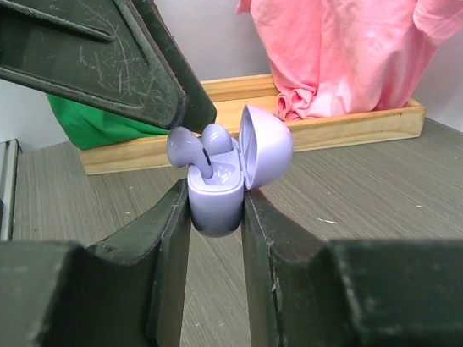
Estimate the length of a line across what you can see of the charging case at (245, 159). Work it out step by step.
Actual span ≈ 4.9 cm
Edge pixels: (192, 221), (280, 119)
Apparent span = sqrt((280 - 192)^2 + (221 - 119)^2) = 135 px
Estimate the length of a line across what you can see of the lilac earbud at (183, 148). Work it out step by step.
Actual span ≈ 1.7 cm
Edge pixels: (166, 142), (209, 158)
Apparent span = sqrt((209 - 166)^2 + (158 - 142)^2) = 46 px
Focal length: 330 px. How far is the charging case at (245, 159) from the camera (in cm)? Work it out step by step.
Distance from the camera = focal length * actual span / apparent span = 330 * 4.9 / 135 = 12.0 cm
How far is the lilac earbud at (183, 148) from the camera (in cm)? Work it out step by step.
Distance from the camera = focal length * actual span / apparent span = 330 * 1.7 / 46 = 12.2 cm
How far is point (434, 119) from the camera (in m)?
0.63
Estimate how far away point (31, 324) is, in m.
0.03
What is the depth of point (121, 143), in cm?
52.4
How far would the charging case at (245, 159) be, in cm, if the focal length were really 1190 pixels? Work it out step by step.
Distance from the camera = focal length * actual span / apparent span = 1190 * 4.9 / 135 = 43.2 cm
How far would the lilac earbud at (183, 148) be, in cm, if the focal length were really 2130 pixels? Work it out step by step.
Distance from the camera = focal length * actual span / apparent span = 2130 * 1.7 / 46 = 78.7 cm
